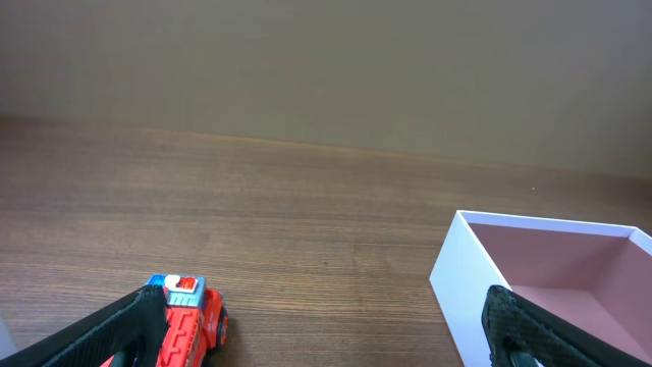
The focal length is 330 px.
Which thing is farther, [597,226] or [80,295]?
[597,226]

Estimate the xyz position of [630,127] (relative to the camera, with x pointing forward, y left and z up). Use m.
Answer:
(0.637, -0.589, 0.110)

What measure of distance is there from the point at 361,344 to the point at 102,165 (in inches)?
16.81

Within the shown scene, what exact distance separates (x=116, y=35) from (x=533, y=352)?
64.2cm

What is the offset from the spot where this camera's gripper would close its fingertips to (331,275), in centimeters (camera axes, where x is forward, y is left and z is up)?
(24.7, -0.6, -6.0)

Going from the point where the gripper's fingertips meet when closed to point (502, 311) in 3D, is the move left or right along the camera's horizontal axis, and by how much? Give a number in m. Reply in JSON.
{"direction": "right", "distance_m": 0.047}

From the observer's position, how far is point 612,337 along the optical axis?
31.7cm

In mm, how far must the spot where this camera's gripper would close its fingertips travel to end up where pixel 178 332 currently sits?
142

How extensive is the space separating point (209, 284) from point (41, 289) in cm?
13.9

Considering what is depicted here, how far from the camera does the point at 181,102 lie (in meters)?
0.57

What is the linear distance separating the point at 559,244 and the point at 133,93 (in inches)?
25.59

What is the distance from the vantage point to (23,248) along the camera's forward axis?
31.8 centimetres

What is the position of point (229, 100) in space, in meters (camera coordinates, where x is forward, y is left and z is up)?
(0.576, 0.170, 0.147)

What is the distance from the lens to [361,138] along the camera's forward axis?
2.047 ft

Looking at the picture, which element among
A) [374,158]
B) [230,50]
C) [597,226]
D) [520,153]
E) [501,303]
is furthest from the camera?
[520,153]

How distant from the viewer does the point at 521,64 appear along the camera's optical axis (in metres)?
0.56

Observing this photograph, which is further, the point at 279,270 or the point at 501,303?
the point at 279,270

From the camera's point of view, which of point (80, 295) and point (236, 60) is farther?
point (236, 60)

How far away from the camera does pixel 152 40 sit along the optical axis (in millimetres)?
520

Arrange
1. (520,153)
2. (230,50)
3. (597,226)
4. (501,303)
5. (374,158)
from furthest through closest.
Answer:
1. (520,153)
2. (374,158)
3. (230,50)
4. (597,226)
5. (501,303)

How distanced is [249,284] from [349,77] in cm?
39.0

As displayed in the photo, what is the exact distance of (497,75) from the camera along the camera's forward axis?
1.882 ft

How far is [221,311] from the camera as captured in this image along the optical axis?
0.838 feet

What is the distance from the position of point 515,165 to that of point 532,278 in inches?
14.85

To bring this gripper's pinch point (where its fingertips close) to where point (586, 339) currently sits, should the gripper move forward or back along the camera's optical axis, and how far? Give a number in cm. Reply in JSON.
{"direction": "back", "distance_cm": 3.3}

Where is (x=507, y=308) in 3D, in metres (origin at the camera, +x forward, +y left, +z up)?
(0.083, -0.046, -0.031)

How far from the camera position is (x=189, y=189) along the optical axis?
445 mm
